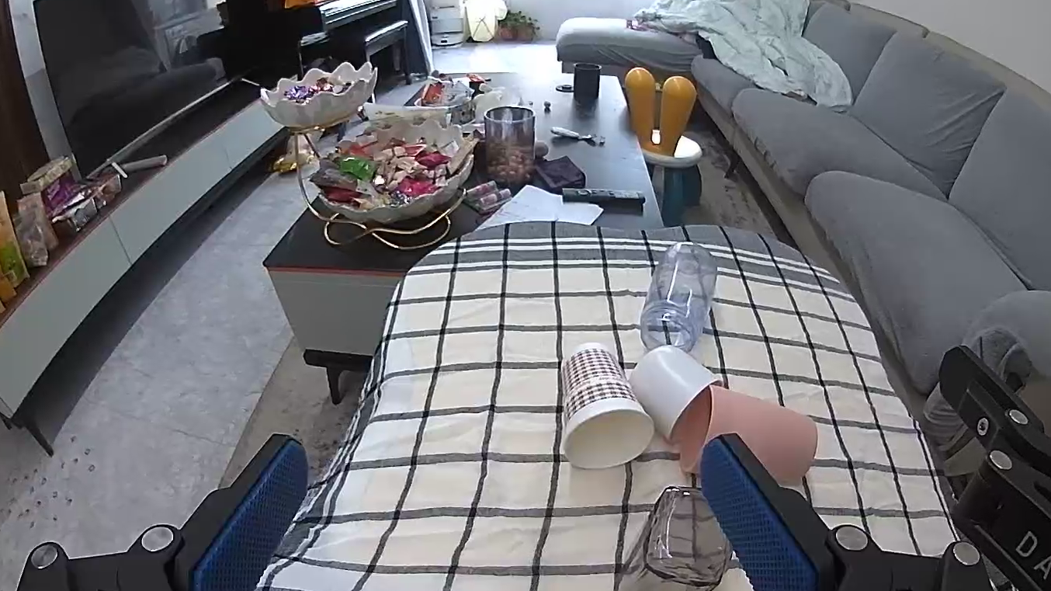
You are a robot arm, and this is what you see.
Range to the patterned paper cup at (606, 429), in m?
0.346 m.

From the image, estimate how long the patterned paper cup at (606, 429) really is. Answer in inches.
3.9 in.

